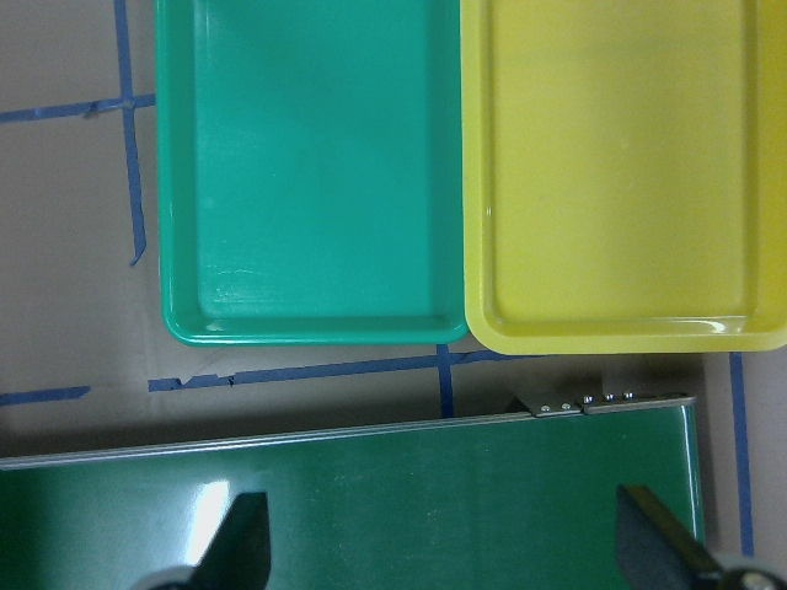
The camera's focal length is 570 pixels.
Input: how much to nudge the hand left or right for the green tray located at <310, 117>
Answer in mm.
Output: 83 left
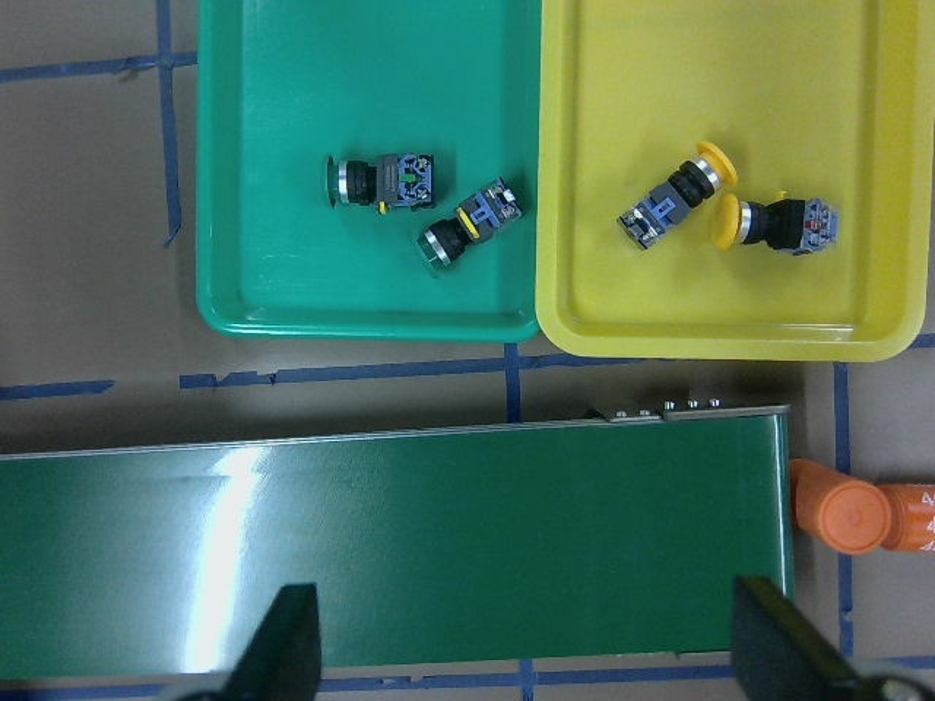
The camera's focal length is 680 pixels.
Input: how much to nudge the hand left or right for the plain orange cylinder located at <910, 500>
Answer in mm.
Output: 291 right
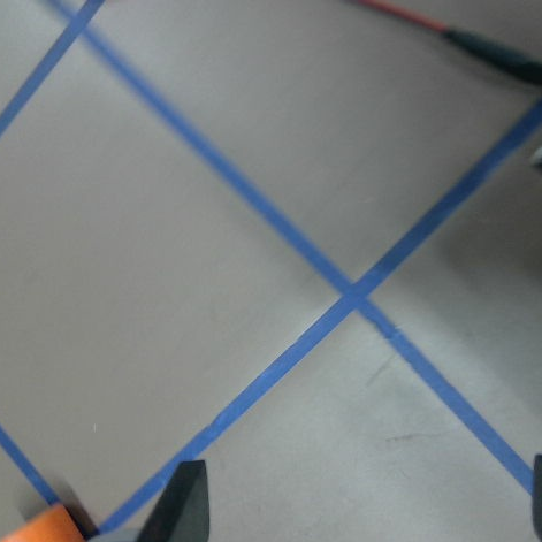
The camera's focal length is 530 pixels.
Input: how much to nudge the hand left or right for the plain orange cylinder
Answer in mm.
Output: 188 left
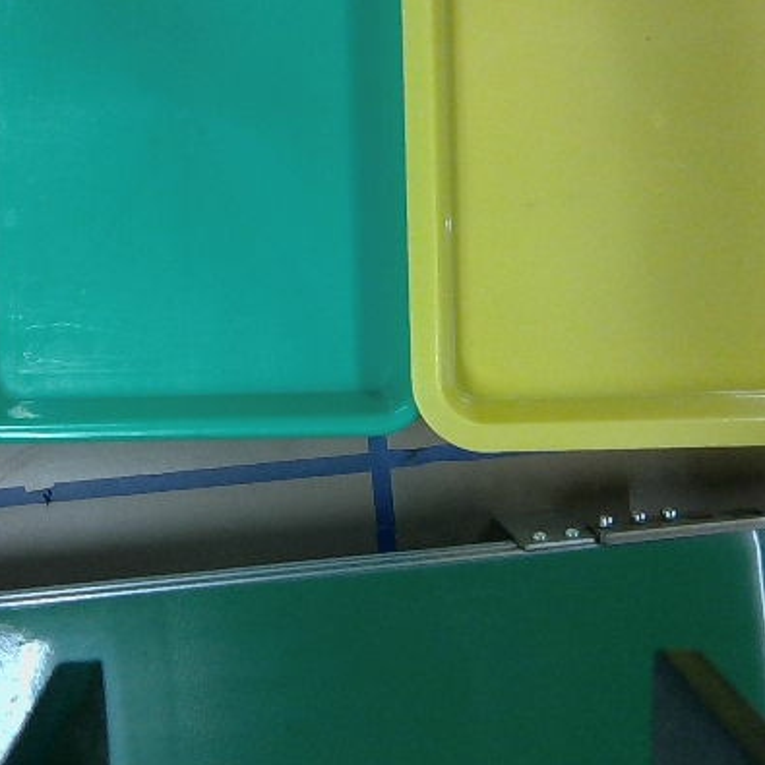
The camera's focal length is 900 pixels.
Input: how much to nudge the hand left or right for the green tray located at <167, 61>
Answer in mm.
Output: 86 left
